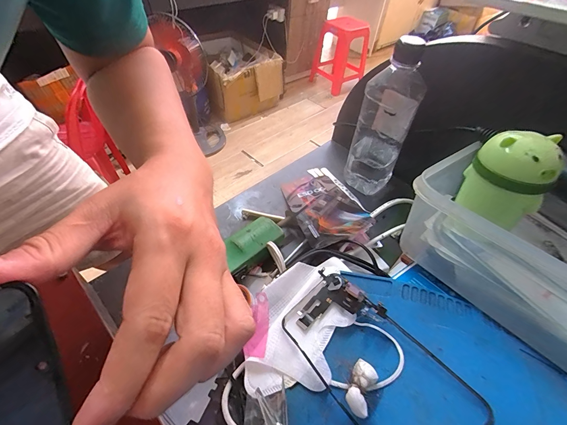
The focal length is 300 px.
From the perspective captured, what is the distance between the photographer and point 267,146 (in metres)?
1.861

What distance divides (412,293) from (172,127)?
25.3cm

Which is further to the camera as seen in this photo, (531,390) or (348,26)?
(348,26)

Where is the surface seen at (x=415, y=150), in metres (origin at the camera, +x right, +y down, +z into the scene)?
(0.175, -0.082, 0.391)

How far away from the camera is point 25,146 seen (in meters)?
0.430

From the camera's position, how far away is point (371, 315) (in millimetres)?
245

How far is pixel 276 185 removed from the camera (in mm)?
436

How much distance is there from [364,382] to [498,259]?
0.500 feet

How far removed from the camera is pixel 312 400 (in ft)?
0.745

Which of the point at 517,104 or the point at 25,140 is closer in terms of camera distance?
the point at 517,104

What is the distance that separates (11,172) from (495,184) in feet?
1.899

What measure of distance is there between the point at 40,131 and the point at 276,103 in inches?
72.64

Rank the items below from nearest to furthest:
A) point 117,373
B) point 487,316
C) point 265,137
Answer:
point 117,373 → point 487,316 → point 265,137

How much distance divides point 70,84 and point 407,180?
153.9 cm

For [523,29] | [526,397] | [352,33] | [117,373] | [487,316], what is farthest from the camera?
[352,33]

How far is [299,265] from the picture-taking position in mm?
286

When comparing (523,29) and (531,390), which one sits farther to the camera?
(523,29)

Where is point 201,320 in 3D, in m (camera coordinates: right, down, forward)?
(-0.038, 0.050, 0.136)

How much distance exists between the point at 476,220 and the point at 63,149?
596 mm

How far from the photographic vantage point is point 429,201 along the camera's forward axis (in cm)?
23.0

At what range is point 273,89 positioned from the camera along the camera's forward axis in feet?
6.551

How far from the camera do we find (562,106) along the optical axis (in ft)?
1.054

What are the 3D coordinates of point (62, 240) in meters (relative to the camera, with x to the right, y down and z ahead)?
(-0.108, 0.014, 0.144)
